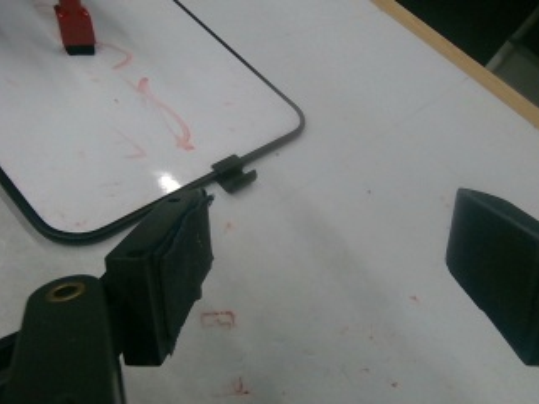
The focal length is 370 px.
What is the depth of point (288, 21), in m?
0.319
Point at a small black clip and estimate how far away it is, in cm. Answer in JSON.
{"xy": [233, 179], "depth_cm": 19.3}
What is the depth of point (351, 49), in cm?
32.5
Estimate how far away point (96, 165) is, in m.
0.172
